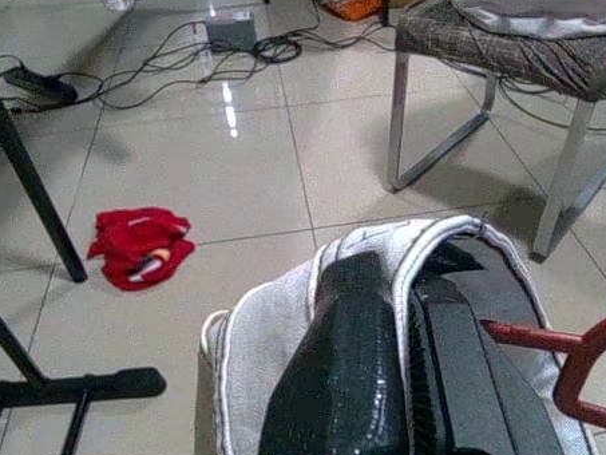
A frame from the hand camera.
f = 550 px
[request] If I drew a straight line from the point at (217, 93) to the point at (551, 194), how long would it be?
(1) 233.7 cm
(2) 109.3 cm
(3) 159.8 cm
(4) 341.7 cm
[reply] 2
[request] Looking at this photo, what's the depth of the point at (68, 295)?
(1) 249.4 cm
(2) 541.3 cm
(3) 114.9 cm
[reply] 3
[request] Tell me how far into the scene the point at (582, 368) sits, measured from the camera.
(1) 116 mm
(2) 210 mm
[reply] 1
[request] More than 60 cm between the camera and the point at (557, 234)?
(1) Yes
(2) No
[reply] 1
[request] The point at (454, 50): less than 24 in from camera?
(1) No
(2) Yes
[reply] 1
